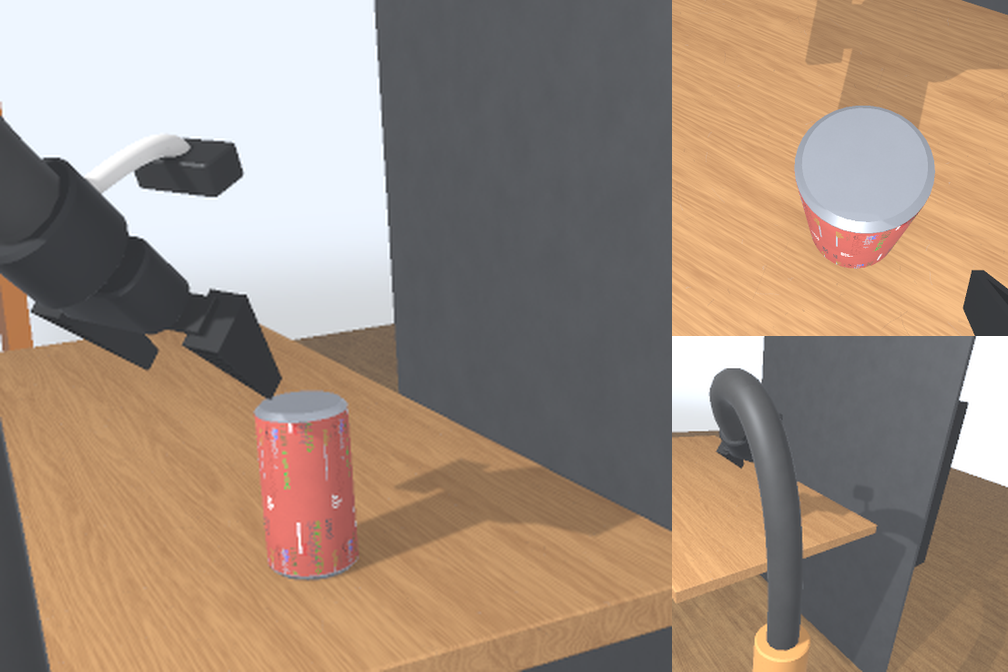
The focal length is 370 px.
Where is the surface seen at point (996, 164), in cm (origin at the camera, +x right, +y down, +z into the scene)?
(12.1, -0.3, 30.9)

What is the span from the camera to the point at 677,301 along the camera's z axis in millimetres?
262

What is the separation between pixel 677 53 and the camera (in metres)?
0.352

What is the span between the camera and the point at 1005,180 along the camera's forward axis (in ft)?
0.996

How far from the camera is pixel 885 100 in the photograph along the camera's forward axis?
332mm

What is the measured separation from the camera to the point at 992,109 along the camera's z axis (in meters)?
0.328

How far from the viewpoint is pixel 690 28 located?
0.364m

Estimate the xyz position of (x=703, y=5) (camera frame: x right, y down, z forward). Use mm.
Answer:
(-145, -171, 376)

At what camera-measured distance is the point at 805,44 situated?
1.166ft

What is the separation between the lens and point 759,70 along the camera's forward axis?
34.4cm

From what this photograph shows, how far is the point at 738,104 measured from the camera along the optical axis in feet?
1.078
